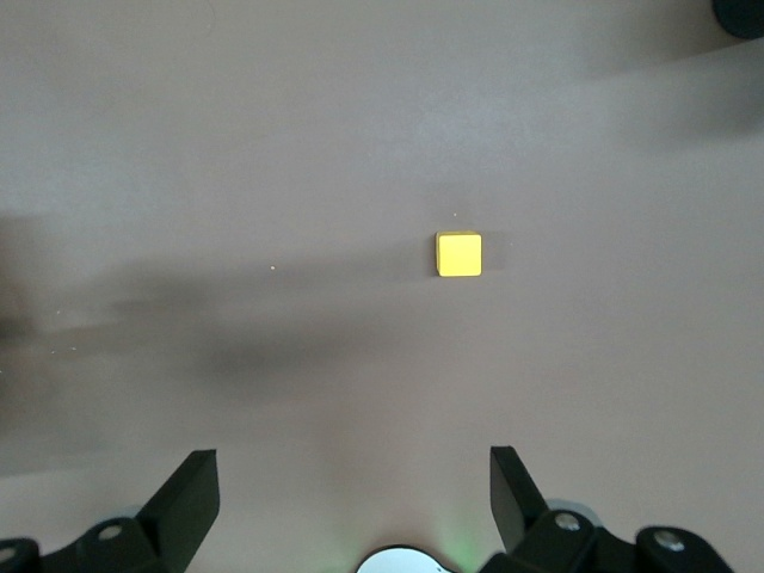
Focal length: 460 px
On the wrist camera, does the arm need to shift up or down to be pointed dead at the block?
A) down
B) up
B
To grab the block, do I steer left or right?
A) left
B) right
B
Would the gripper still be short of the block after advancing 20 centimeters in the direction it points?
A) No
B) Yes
B
